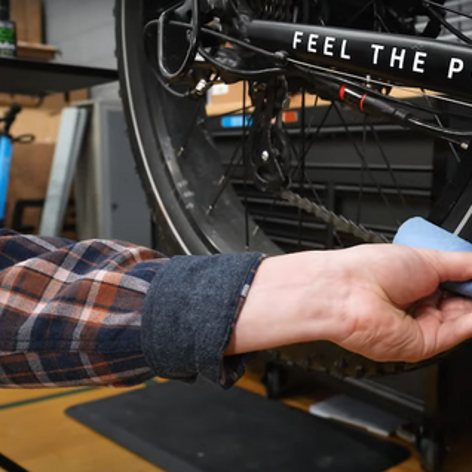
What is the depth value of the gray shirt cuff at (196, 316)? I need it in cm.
63.4 centimetres
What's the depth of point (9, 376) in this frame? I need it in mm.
682 millimetres
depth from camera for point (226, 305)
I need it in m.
0.640 metres
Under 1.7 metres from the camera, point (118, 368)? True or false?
True
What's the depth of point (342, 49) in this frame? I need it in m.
0.827 metres
